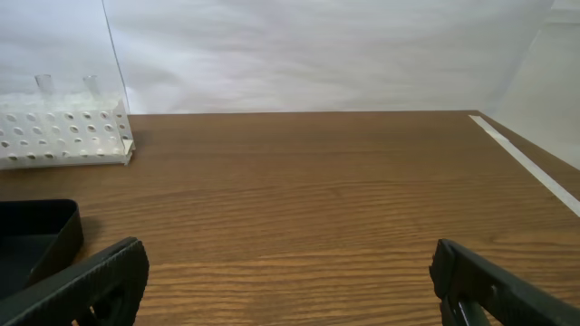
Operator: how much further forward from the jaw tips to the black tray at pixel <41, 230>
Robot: about 16.7 cm
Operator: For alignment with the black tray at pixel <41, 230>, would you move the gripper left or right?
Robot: left
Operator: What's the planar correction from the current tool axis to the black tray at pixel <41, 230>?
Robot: 26.9 cm left; 13.7 cm down
